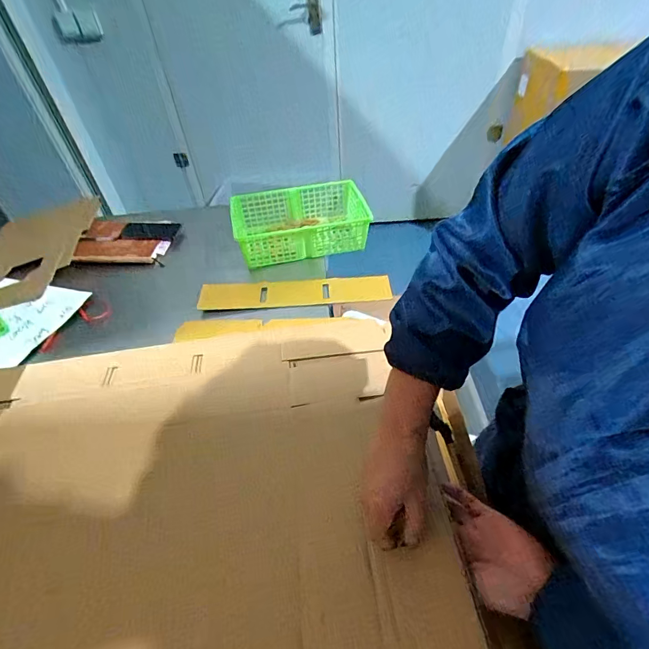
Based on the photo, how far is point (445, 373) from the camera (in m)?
0.40

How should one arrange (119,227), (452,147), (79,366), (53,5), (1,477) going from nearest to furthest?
(1,477) → (79,366) → (119,227) → (53,5) → (452,147)

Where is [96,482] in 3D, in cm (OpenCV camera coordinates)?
(-29.3, 20.3, 49.3)

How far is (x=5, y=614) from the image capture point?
0.41 metres

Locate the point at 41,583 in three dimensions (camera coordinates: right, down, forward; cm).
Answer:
(-31.4, 28.6, 42.5)

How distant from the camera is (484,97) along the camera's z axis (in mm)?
1759

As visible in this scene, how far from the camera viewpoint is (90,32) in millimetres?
1595

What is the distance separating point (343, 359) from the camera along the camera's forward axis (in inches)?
24.36

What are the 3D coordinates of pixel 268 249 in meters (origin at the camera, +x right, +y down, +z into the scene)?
(-0.134, -0.179, 0.916)

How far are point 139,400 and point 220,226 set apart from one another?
2.087 feet

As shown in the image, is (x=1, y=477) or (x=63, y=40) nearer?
(x=1, y=477)

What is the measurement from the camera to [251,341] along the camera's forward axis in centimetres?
64.4

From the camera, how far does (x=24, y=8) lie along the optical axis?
147.7 centimetres

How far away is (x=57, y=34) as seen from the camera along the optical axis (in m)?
1.57

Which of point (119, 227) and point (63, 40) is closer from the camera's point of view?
point (119, 227)

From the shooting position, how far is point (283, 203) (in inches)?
40.52

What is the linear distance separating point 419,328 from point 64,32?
2.11m

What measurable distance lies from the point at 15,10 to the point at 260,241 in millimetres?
1560

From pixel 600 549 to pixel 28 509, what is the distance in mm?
589

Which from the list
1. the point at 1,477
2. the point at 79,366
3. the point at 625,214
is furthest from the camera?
the point at 79,366

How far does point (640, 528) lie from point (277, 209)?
987 mm

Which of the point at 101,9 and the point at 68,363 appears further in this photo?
the point at 101,9

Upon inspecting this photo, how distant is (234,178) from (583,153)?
6.552 ft
